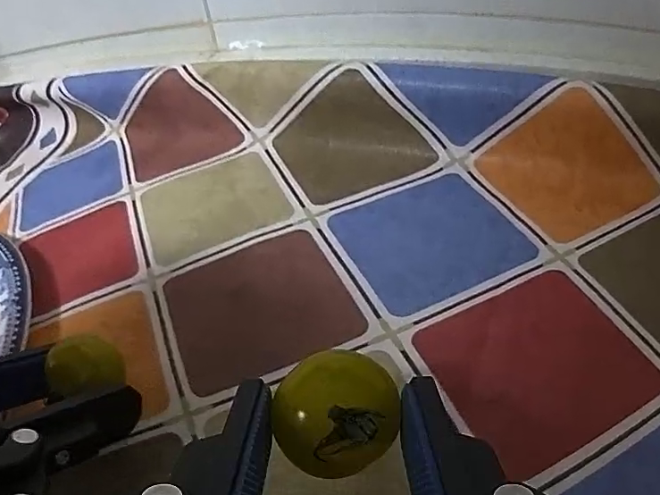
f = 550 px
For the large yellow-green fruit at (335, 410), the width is 0.029 m.
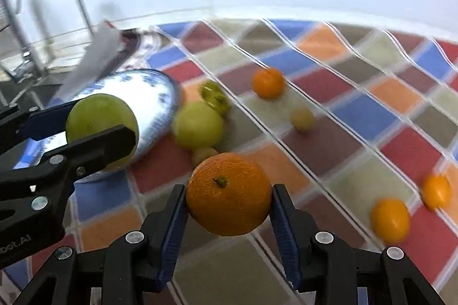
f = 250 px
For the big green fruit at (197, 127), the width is 0.052 m.
